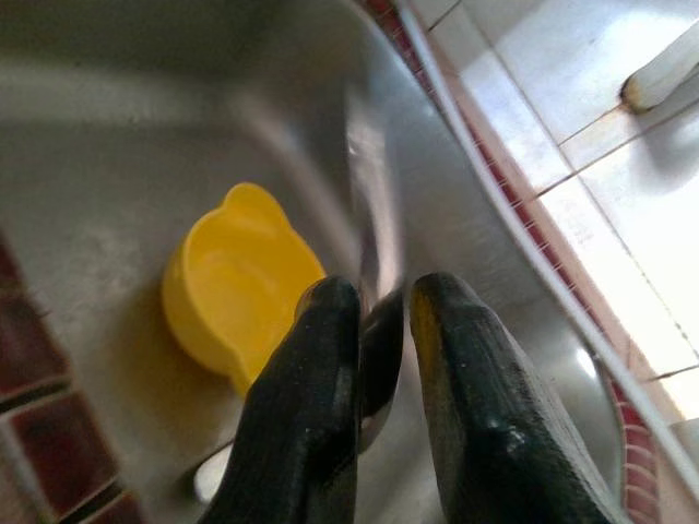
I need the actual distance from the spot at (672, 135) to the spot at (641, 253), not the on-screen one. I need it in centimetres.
9.5 centimetres
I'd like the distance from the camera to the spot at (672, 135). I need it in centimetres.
33.7 centimetres
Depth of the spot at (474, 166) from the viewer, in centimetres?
32.7 centimetres
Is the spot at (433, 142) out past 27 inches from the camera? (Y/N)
N
